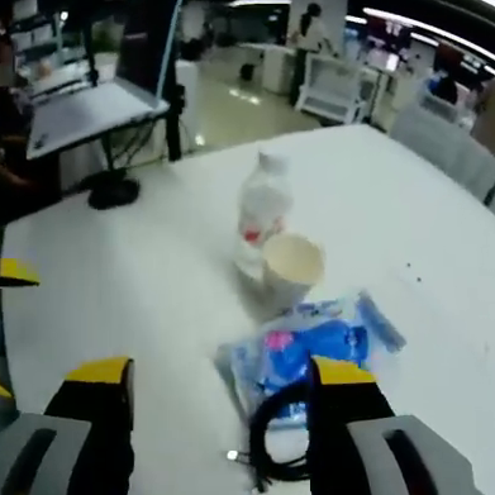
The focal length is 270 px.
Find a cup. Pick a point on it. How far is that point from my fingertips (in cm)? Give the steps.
Where the fingertips would meet: at (236, 349), depth: about 12.8 cm
Cup: at (293, 257), depth: about 29.7 cm
Ahead = object depth - fingertip depth = 29.7 - 12.8 = 16.9 cm
Right of the fingertips: about 7.9 cm
Down from the fingertips: about -3.5 cm
Straight-line distance = sqrt(ahead^2 + right^2 + down^2) = sqrt(16.9^2 + 7.9^2 + (-3.5)^2) = 19.0 cm
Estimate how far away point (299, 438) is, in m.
0.211
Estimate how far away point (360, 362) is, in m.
0.236
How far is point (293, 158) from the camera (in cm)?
60.5
